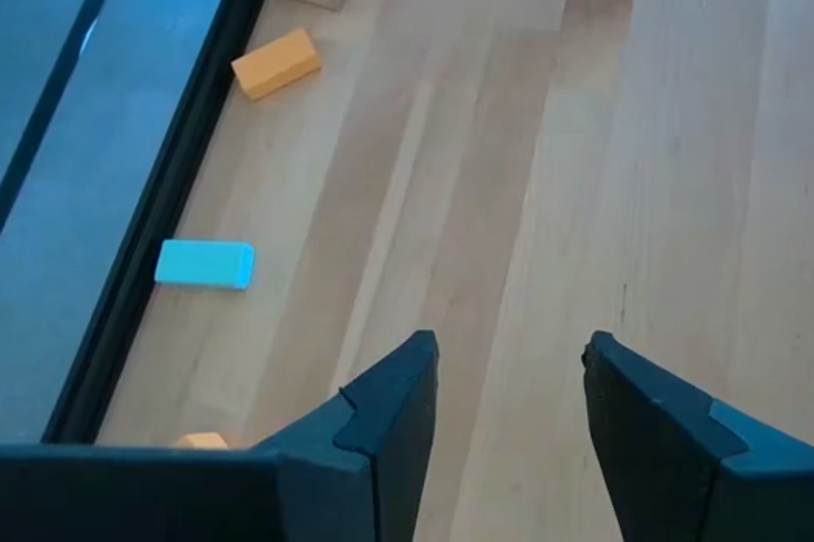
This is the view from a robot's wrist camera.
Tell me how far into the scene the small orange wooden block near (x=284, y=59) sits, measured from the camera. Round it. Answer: About 0.37 m
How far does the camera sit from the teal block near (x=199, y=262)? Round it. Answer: About 0.34 m
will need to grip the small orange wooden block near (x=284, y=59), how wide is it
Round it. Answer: About 0.03 m
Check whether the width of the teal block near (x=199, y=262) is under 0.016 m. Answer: No
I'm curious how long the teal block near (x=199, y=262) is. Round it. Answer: About 0.06 m
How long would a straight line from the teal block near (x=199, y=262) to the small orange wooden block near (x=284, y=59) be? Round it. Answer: About 0.16 m
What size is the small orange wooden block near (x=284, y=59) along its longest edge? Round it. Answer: About 0.06 m
